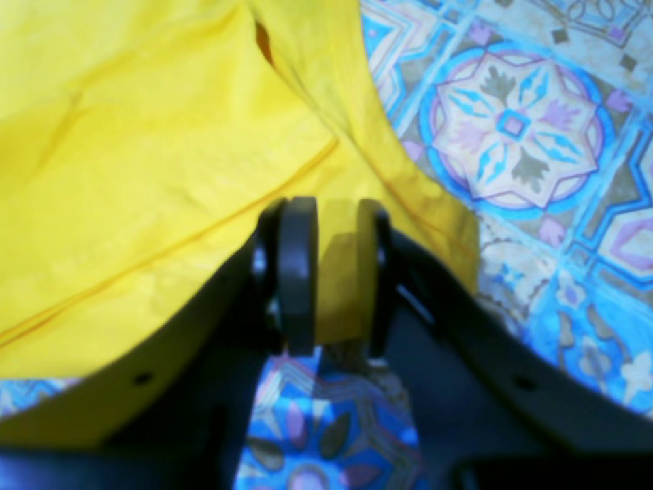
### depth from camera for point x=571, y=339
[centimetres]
15.2

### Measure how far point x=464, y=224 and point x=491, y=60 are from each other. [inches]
3.4

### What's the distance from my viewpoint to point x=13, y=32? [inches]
7.9

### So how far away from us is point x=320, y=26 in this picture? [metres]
0.191

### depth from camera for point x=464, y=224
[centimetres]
16.5

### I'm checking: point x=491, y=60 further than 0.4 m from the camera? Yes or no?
no

